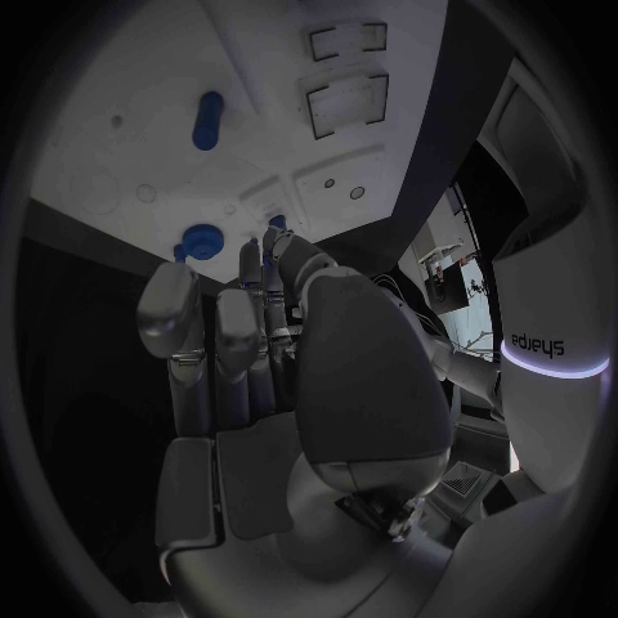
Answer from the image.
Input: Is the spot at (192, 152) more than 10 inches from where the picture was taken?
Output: No.
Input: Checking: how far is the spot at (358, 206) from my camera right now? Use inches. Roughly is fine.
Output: About 10 inches from the camera.
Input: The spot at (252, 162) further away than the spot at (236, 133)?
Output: Yes.
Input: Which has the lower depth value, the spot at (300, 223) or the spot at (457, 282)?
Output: Should be the spot at (300, 223).
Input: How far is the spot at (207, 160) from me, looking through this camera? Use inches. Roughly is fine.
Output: About 5 inches from the camera.
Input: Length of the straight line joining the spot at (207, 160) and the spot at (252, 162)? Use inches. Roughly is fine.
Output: My estimate is 2 inches.
